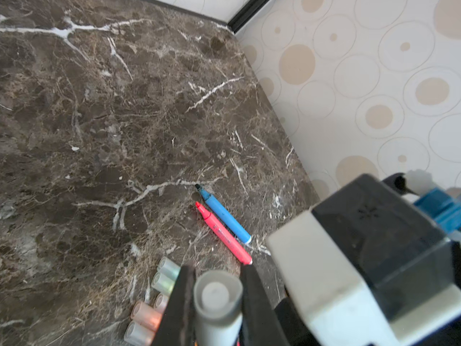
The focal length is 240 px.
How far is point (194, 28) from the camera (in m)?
0.554
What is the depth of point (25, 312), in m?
0.185
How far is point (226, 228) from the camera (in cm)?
35.1
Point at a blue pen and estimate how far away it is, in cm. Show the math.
Location: (218, 208)
Opposite edges: (195, 184), (249, 242)
Span in pixels = sqrt((249 - 195)**2 + (242 - 184)**2) = 79 px
Physical span ~ 12.1 cm
Depth = focal length * physical span / span in pixels = 240 * 12.1 / 79 = 36.8 cm
